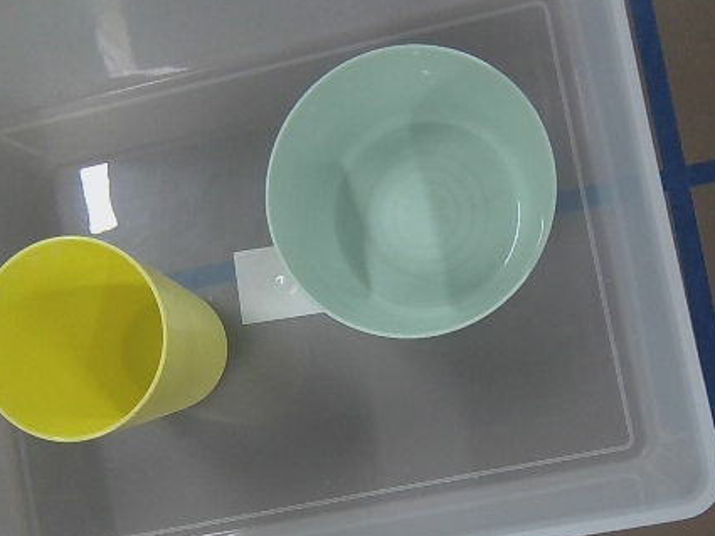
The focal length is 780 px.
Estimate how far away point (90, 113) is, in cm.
38.2
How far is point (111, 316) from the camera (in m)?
0.354
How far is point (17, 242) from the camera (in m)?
0.384
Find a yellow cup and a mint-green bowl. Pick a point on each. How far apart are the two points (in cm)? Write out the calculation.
Yellow cup: at (73, 338), depth ≈ 33.6 cm
Mint-green bowl: at (413, 192), depth ≈ 36.2 cm
Difference across the image ≈ 16.0 cm
Depth difference = 36.2 − 33.6 = 2.6 cm
Distance = √(difference across the image² + depth difference²) = √(16.0² + 2.6²) = 16.2 cm
